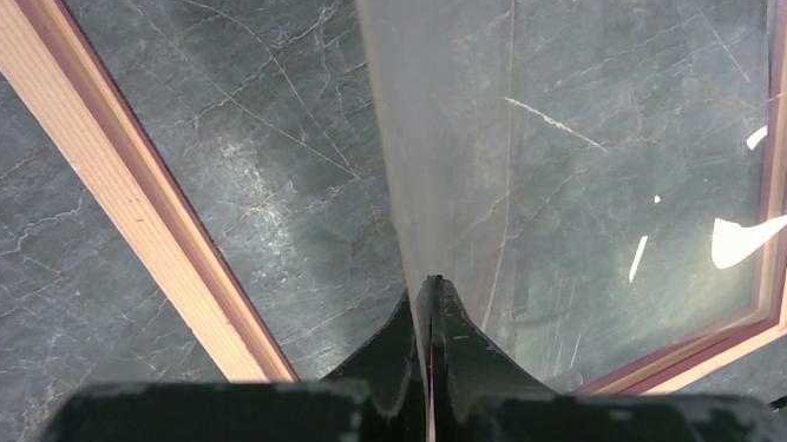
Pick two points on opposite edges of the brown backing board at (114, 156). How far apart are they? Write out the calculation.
Real span ≈ 2.8 cm
Edges: (83, 180), (144, 135)
Apparent span = √((144 − 83)² + (180 − 135)²) = 76 px
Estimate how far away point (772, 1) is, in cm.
25.2
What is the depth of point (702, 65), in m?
0.258
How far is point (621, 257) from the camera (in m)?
0.302
